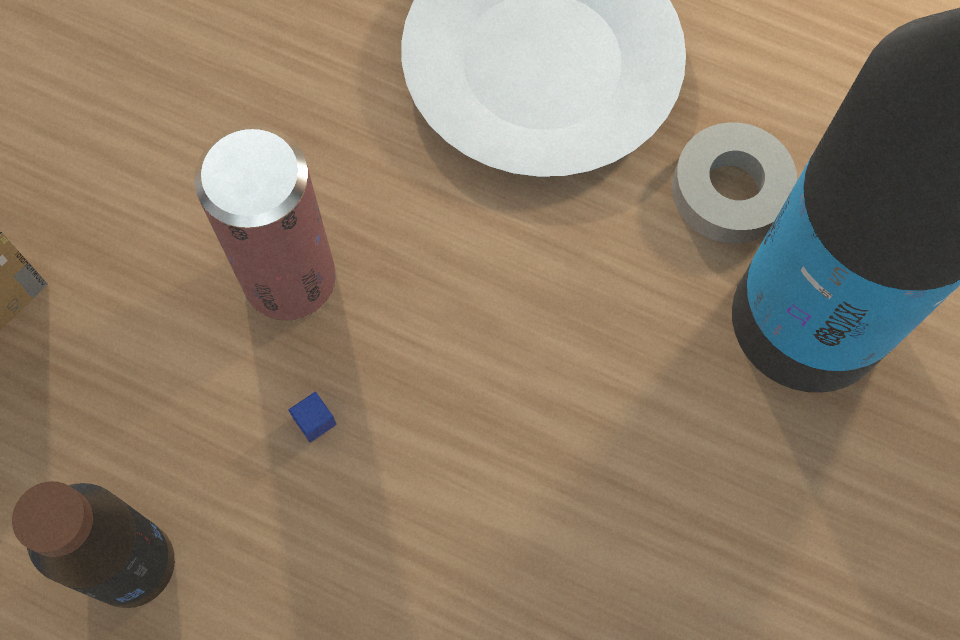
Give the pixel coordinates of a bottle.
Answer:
[93, 543]

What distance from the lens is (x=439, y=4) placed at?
0.732 meters

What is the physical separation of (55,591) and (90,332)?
0.143 metres

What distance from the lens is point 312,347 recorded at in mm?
669

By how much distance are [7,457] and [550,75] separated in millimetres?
380

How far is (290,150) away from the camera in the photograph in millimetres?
561

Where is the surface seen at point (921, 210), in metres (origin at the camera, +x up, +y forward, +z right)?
(0.042, 0.454, 0.167)

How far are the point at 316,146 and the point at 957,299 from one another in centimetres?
38.2

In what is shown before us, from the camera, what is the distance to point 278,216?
55.3 centimetres

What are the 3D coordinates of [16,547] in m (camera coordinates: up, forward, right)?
(-0.120, 0.630, -0.244)

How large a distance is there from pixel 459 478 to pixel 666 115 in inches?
9.67

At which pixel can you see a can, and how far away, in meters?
[267, 220], 0.552 meters

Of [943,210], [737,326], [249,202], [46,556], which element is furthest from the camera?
[737,326]

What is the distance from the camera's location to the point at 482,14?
740 mm

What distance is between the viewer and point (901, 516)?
63.9cm

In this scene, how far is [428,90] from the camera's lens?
0.710m

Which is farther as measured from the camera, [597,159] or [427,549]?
[597,159]

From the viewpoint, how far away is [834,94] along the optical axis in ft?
2.387

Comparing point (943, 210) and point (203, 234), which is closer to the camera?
point (943, 210)
